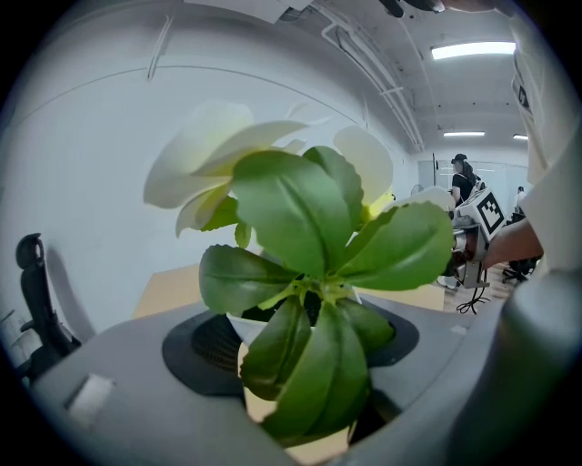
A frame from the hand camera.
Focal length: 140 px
Judging from the image, how far is point 374,116 from point 176,244 in m? Just the number.

3.17

Work out which of point 382,119 and point 398,142 is closer to the camera.

point 382,119

Report the depth value at point 357,121. Use m. Just the number.

1.50

How far off is point 215,238 from point 398,142 in m? Just the number.

4.41

Compared with point 302,134, is point 215,238 farther from the camera? Return a boolean.

false

What's the range from the camera to point 374,116 in m? Just the number.

1.78

Between point 382,119 and point 357,121, what's the distance in m? Just the number.

1.24

what depth is point 176,244 at
Use m. Just the number.

0.66

